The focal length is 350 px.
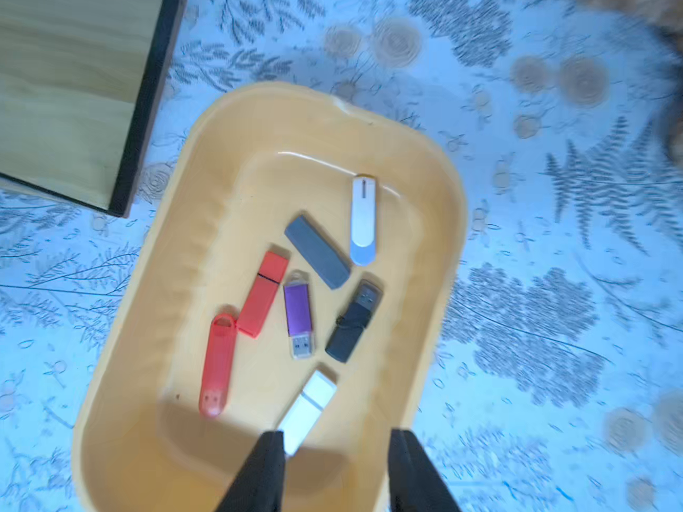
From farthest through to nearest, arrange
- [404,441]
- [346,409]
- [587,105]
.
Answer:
[587,105] > [346,409] > [404,441]

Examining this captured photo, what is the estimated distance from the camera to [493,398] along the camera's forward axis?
25.1 centimetres

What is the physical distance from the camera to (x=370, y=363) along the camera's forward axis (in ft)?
0.820

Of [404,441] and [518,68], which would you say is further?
[518,68]

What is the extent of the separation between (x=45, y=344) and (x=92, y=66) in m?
0.194

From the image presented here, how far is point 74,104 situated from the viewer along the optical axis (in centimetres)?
25.8

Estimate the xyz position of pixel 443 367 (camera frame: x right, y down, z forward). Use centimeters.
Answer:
(7.2, 7.3, 25.3)

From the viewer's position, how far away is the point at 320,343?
251 mm

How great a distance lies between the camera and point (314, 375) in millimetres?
243

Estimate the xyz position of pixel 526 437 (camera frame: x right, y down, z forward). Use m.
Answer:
(0.128, 0.117, 0.250)

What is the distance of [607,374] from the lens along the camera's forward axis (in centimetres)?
25.4

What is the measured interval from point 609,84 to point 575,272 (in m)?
0.139

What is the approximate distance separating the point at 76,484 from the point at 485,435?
0.245 m

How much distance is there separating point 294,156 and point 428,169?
0.335 ft

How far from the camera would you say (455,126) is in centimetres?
26.8

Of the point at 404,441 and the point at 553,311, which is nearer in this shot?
the point at 404,441

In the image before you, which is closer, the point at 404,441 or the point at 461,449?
the point at 404,441

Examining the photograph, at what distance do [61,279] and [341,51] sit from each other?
0.263m

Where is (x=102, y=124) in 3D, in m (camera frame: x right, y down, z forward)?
(-0.176, -0.091, 0.256)

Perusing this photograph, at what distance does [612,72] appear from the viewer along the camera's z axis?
27.2 cm

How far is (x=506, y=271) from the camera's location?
0.259m

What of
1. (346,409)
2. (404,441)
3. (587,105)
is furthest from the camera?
(587,105)

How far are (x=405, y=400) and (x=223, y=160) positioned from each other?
17.8 centimetres
